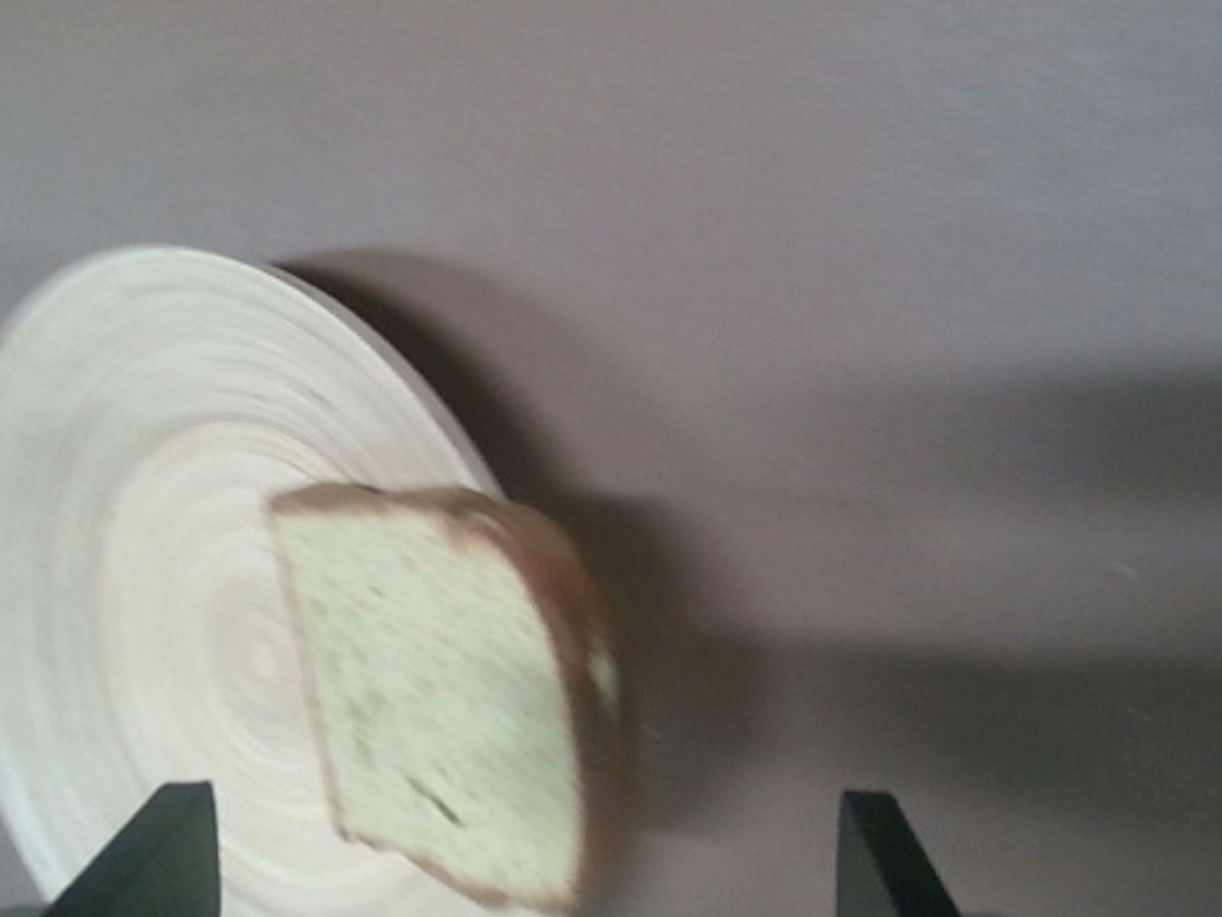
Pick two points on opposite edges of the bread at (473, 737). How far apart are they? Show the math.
Real size ~ 11.1 cm
Endpoints: (424, 492), (507, 901)
Apparent size = sqrt((507 - 424)**2 + (901 - 492)**2) = 417 px
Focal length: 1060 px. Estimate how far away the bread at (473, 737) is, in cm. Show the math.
Distance = focal length * real size / apparent size = 1060 * 11.1 / 417 = 28.2 cm
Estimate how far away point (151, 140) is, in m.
0.390
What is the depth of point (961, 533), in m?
0.259
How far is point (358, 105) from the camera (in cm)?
33.8
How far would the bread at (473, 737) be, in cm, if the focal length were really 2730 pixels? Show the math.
Distance = focal length * real size / apparent size = 2730 * 11.1 / 417 = 72.7 cm
